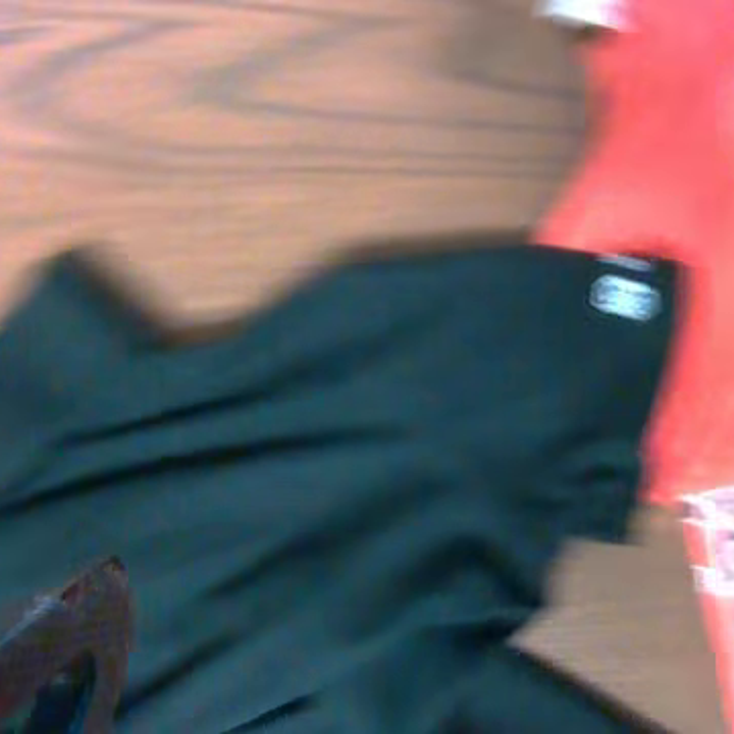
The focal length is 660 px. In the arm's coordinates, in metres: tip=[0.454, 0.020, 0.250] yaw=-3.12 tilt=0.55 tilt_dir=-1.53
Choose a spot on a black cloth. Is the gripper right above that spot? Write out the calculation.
Black cloth: pixel (312, 469)
Going straight down, the gripper lands at: (456, 490)
Offset right in the picture ≈ -0.075 m
Offset up in the picture ≈ 0.010 m
Picture right, in the arm's axes = (cos(yaw), sin(yaw)) = (cos(-3.12), sin(-3.12)) = (-1.000, -0.022)
Picture up, in the arm's axes = (-sin(yaw), cos(yaw)) = (0.022, -1.000)
Move = offset right · picture right + offset up · picture up = -0.075 · (-1.000, -0.022) + 0.010 · (0.022, -1.000) = (0.075, -0.008) m
New position = tip + move = (0.454, 0.020) + (0.075, -0.008) = (0.529, 0.012) m
Length of the move = √(0.075² + (-0.008)²) = 0.075 m
Lined up (within 0.02 m)? 0.075 ≥ 0.02, so no
